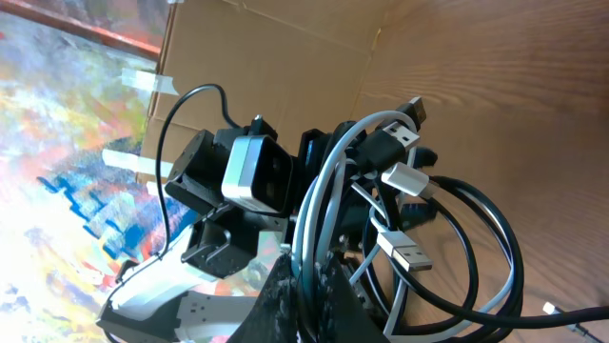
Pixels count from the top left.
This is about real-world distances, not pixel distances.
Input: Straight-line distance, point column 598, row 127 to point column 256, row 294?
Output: 1086 millimeters.
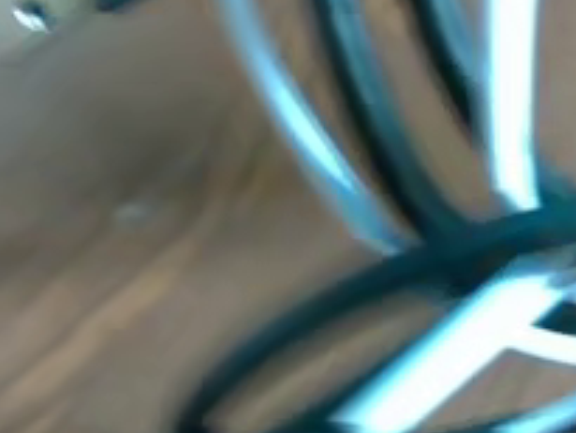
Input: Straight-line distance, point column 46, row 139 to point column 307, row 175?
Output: 143 millimeters.
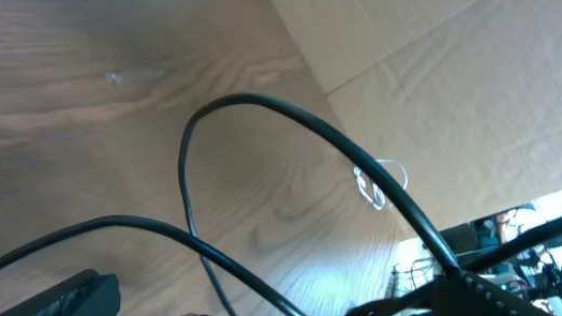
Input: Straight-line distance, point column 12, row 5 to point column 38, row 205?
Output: 190 millimeters.
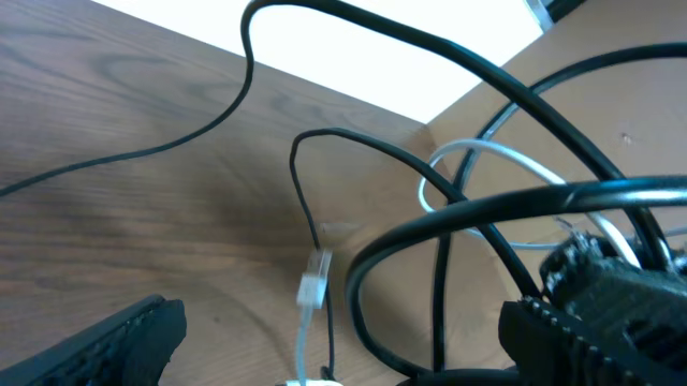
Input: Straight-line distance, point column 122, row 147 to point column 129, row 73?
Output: 107 millimeters.
